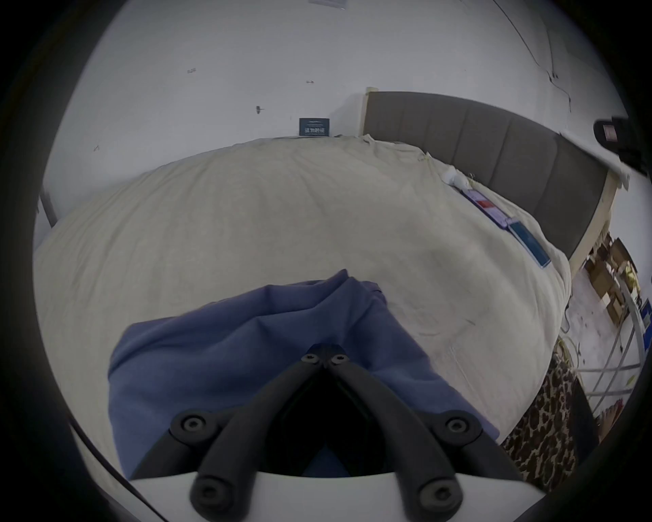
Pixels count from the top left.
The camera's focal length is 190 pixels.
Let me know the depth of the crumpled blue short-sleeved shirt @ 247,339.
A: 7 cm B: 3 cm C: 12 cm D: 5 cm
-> C
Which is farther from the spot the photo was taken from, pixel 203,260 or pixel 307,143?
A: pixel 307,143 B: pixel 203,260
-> A
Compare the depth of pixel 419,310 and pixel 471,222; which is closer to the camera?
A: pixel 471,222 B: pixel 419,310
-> B
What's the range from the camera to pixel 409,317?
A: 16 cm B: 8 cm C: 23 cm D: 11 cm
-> A
